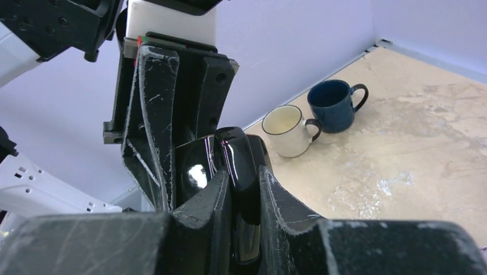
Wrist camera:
What's the left-right separation from the fingertips to the white mug? Roughly is fine. Tell me briefly.
Answer: 8 centimeters to the right or so.
How far ahead, along the approach direction, is the white mug from the gripper fingers? Roughly is fine. Tell me briefly.
Answer: Roughly 34 centimeters.
